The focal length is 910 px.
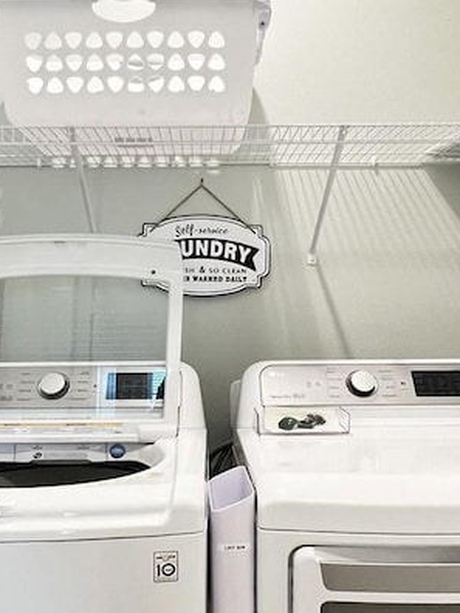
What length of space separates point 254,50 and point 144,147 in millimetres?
427

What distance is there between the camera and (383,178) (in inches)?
98.3

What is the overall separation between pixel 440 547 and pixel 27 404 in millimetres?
982

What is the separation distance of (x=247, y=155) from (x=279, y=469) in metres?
1.13

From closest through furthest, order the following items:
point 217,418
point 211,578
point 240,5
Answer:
1. point 211,578
2. point 240,5
3. point 217,418

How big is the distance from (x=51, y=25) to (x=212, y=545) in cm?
110

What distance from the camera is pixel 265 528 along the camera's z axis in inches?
55.2

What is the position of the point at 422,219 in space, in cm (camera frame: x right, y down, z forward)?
(52, -23, 251)

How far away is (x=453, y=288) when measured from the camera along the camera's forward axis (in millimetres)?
2505

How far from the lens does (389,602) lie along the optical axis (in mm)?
1380

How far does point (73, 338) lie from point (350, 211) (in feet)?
2.81

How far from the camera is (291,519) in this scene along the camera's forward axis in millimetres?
1395

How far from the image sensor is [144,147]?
2.25 metres

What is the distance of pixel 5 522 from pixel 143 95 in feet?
3.25

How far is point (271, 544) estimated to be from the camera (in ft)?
4.59

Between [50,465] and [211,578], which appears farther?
[50,465]

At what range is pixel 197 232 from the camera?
2465 millimetres

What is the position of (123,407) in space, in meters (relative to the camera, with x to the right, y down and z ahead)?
(-0.23, 0.22, 1.95)

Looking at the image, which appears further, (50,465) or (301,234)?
(301,234)

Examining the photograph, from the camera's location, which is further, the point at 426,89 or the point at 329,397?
the point at 426,89

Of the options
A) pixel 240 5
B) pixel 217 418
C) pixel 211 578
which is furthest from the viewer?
pixel 217 418

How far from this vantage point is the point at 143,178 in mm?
2470

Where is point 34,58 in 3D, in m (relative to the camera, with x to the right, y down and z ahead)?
(-0.40, -0.50, 1.93)
